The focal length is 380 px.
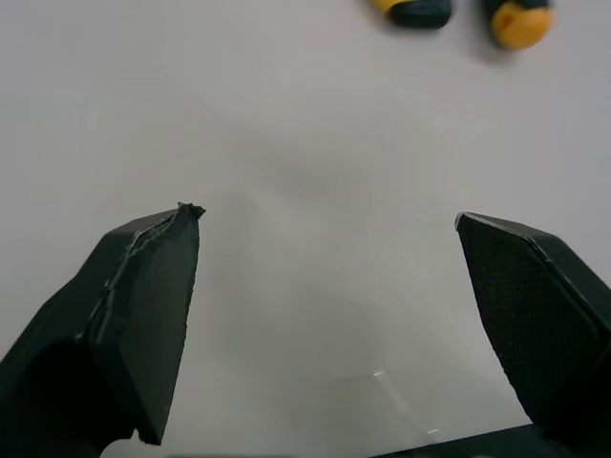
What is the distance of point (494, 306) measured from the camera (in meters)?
0.080

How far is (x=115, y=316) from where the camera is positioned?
0.183ft

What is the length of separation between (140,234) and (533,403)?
78mm

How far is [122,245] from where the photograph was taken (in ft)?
0.212

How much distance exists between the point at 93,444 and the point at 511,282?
81mm

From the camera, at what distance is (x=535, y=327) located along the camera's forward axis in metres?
0.066

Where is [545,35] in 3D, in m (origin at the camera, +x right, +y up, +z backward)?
(0.114, 0.092, -0.177)

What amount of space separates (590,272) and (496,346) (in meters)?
0.025

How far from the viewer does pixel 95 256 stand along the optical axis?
6.4 cm

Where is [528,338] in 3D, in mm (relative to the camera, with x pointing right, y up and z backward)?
(41, -20, -68)

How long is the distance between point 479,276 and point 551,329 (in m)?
0.026

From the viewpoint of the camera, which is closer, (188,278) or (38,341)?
(38,341)

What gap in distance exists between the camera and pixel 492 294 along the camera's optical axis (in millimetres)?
81

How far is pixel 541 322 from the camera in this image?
0.065 meters

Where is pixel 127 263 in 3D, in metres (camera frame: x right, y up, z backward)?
(-0.029, -0.006, -0.061)

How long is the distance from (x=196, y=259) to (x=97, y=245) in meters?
0.033

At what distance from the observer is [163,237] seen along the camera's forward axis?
2.86 inches

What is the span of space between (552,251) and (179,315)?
7.5 cm

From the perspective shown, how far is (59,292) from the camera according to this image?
5.9 cm
